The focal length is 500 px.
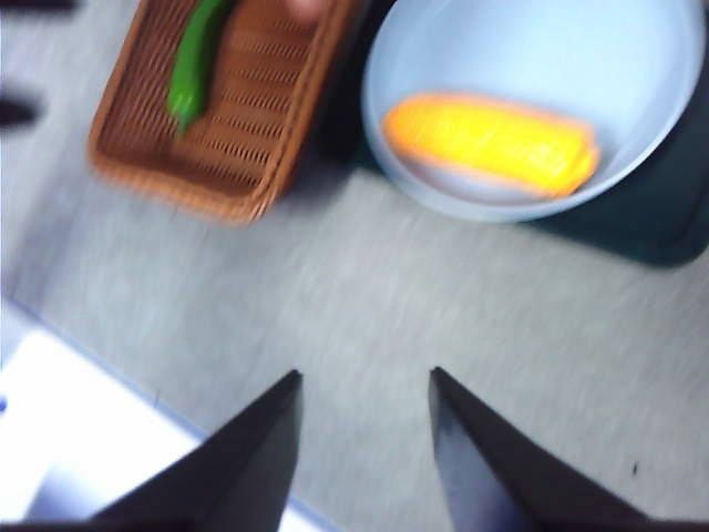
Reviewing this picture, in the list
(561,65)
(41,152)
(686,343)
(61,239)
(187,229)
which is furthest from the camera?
(41,152)

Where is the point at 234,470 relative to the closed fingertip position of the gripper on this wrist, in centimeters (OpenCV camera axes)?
(-2.1, 0.2, -4.7)

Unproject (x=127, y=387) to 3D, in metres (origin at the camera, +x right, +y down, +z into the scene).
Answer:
(-0.202, 0.106, 0.431)

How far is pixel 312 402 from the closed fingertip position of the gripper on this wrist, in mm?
250

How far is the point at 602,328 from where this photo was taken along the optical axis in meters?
0.30

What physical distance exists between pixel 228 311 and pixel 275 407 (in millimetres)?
320

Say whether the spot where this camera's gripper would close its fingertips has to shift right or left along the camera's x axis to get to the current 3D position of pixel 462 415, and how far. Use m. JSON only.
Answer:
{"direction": "right", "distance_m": 0.018}

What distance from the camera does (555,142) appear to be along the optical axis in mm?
284

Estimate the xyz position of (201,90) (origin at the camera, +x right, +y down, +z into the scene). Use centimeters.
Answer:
(-13.7, -14.8, 42.5)

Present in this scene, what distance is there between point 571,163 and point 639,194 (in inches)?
2.24

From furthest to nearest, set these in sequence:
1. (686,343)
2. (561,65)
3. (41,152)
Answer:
(41,152) > (561,65) > (686,343)

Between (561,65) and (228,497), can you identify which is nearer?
(228,497)

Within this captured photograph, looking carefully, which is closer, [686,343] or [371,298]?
[686,343]

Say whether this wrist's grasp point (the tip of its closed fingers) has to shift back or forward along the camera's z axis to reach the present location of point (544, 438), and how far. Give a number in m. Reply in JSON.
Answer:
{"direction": "forward", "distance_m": 0.177}

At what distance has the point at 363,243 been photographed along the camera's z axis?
36.8cm

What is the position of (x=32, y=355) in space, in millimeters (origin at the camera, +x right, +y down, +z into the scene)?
(-319, 88, 483)

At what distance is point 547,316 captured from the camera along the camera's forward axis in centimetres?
31.2

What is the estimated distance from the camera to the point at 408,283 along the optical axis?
350mm

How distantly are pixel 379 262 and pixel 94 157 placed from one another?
24.9 centimetres

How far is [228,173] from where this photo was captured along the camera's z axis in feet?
1.37

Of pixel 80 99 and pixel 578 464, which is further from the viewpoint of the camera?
pixel 80 99

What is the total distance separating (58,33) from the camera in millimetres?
566

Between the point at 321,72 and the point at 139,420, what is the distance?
316 mm

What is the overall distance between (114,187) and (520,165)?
1.252 feet

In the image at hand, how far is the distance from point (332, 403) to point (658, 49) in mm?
307

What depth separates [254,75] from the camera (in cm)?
42.5

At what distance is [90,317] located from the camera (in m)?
0.46
